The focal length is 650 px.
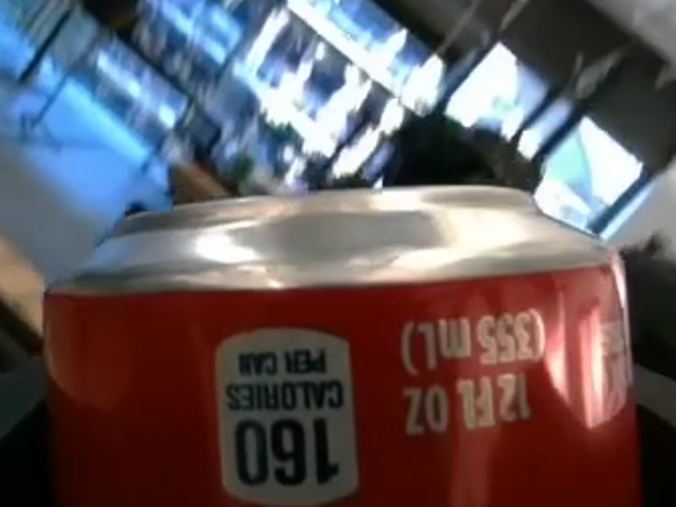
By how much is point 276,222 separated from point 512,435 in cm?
3.0

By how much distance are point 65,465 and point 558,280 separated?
0.054m

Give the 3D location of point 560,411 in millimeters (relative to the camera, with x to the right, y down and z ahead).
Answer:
(21, 15, 65)

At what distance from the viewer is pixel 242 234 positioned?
2.63 inches

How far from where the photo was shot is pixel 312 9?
120.01 inches

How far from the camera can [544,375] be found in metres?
0.064

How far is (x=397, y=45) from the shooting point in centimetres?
305.1

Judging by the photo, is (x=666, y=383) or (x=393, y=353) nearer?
(x=393, y=353)

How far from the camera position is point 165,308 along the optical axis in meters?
0.060

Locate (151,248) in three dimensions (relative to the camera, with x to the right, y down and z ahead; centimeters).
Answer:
(-2.0, -0.1, 6.8)

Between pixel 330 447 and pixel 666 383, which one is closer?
pixel 330 447

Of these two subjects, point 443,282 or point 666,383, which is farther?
point 666,383

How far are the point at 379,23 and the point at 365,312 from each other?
3175 mm

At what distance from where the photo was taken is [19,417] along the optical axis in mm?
68

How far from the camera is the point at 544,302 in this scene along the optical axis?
0.066m

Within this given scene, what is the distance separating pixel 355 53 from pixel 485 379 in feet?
10.237

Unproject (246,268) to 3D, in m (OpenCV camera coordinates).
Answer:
(-0.009, 0.001, 0.063)

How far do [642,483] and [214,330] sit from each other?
5.2cm

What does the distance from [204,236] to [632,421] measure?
49 millimetres

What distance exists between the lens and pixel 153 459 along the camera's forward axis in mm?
59

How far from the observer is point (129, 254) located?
2.67 inches
